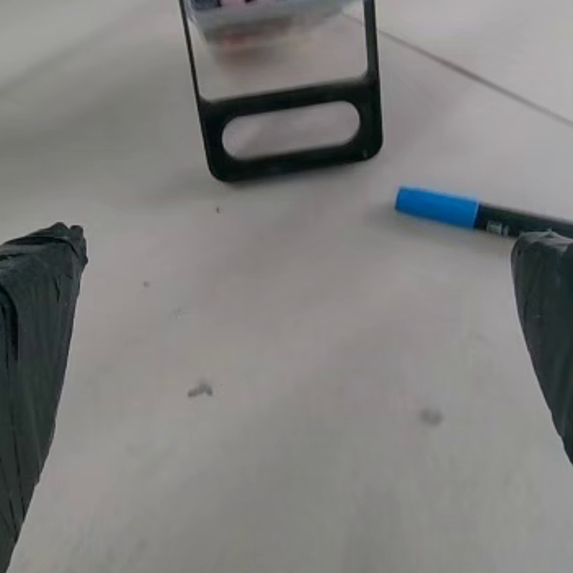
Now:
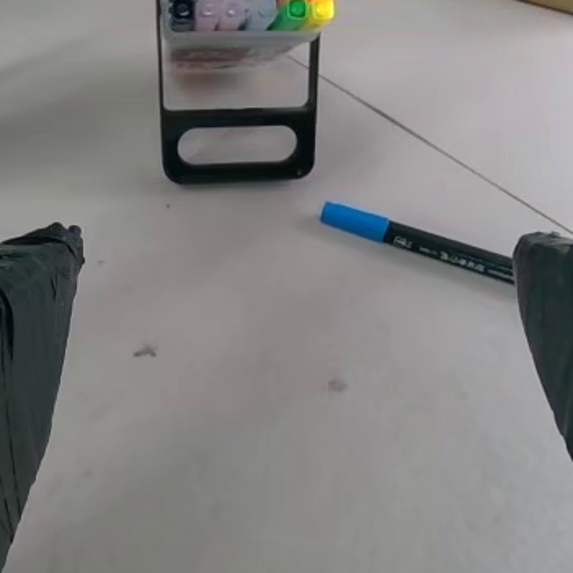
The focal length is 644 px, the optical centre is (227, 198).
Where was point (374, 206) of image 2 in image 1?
[460, 186]
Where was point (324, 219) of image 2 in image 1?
[399, 208]
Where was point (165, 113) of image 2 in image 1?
[203, 104]
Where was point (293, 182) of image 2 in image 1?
[359, 166]
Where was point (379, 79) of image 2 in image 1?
[452, 28]
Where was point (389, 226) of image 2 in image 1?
[479, 209]
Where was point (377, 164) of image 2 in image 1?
[459, 132]
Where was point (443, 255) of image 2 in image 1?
hidden
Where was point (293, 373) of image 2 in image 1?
[374, 405]
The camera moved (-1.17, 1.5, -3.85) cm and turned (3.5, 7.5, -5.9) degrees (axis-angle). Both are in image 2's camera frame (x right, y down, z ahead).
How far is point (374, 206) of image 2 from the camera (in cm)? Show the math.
Match in image 1: (460, 186)
Lens distortion: small
With the camera's turn undone = (460, 186) rotated by (-3.5, -7.5, 5.9) degrees = (367, 244)
Disparity in y = 244 - 206 = 38 px
Pixels from centre = 244 - 198 = 46 px
Depth = (focal length * move down - pixels from centre * move ahead) / disparity = (644 * 1.5 - 46 * (-3.85)) / 38 = (966 - (-177.1)) / 38 = 1143.1 / 38 = 30.1 cm
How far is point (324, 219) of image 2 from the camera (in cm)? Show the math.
Match in image 1: (399, 208)
Lens distortion: small
With the camera's turn undone = (399, 208) rotated by (-3.5, -7.5, 5.9) degrees = (308, 260)
Disparity in y = 260 - 219 = 41 px
Pixels from centre = 260 - 198 = 62 px
Depth = (focal length * move down - pixels from centre * move ahead) / disparity = (644 * 1.5 - 62 * (-3.85)) / 41 = (966 - (-238.7)) / 41 = 1204.7 / 41 = 29.4 cm
